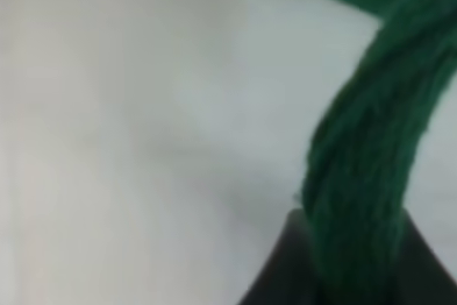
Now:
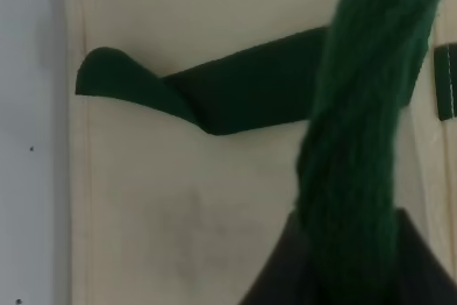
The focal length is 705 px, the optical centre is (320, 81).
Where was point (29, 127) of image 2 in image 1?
out of view
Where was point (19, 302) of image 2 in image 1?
out of view
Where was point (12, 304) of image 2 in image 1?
out of view
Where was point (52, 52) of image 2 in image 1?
out of view
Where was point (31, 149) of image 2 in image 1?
out of view
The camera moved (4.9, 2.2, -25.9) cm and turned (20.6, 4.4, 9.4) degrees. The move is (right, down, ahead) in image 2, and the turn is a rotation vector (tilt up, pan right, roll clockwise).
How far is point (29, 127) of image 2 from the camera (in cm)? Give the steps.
Same point in image 1: out of view, so can't triangulate
Depth by eye ~ 43.5 cm
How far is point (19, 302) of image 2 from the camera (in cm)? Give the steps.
Same point in image 1: out of view, so can't triangulate
Depth by eye ~ 41.9 cm
